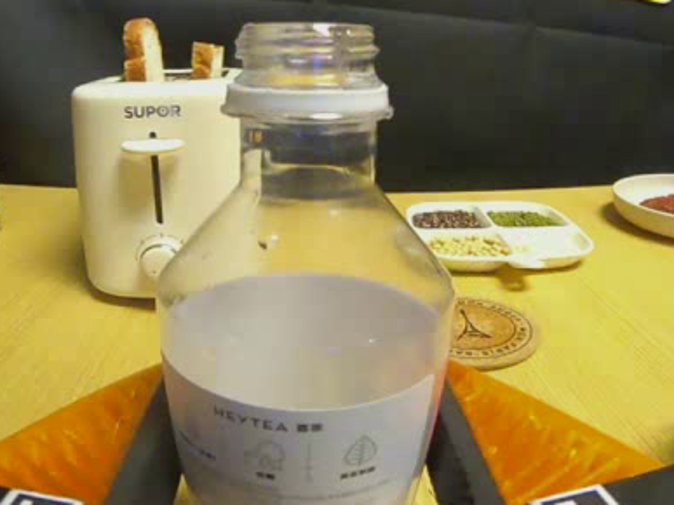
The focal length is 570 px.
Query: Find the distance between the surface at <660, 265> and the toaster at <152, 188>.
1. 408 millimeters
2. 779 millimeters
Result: 1
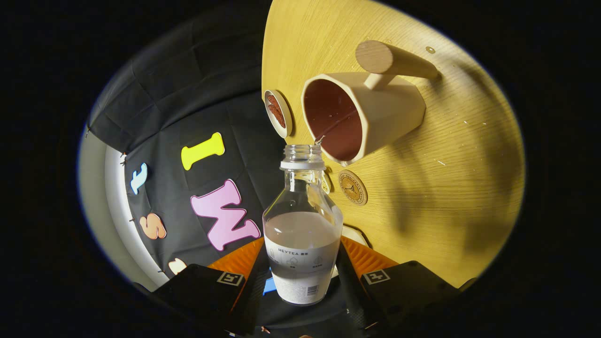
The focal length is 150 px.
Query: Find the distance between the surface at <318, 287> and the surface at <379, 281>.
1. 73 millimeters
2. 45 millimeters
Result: 1
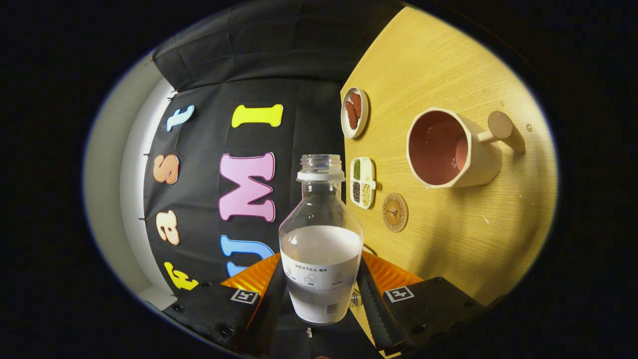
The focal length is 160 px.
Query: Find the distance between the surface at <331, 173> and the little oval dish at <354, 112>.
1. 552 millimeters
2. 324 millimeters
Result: 1
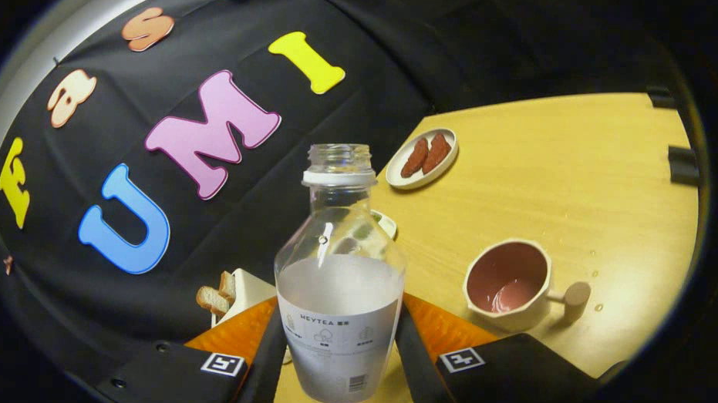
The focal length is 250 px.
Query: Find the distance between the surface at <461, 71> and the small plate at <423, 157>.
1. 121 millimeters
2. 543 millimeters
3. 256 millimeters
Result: 2
